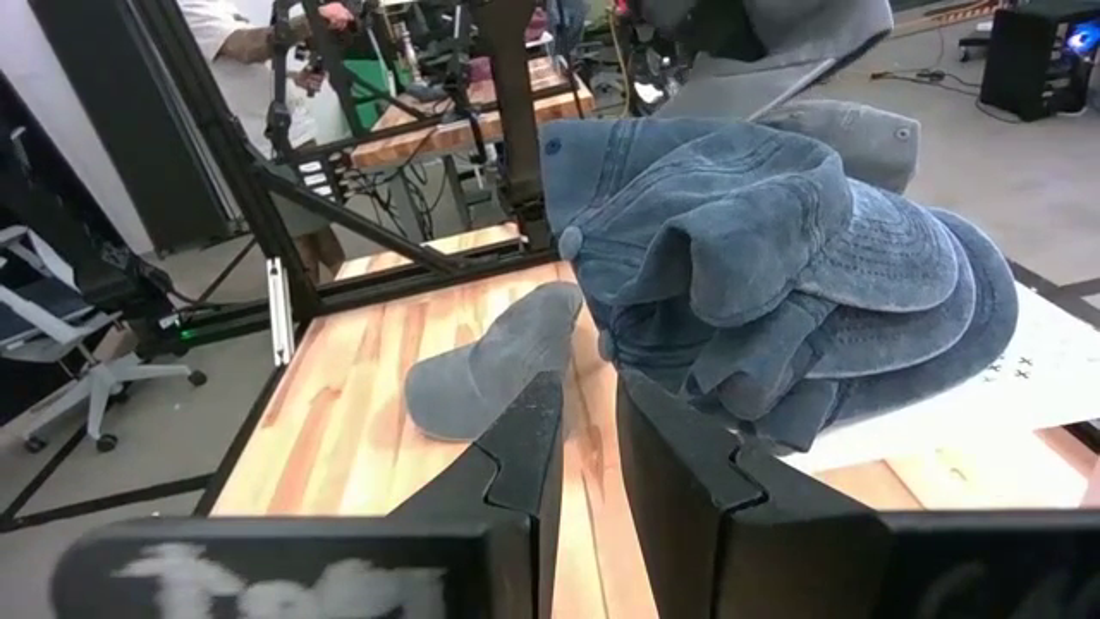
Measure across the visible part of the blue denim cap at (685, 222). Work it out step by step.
Physical size ≈ 20.0 cm
Opposite edges: (550, 222), (935, 222)
Size in pixels = 935 - 550 = 385 px
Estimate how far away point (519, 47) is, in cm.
62.1
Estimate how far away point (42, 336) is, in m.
2.080
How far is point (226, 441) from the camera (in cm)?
206.0
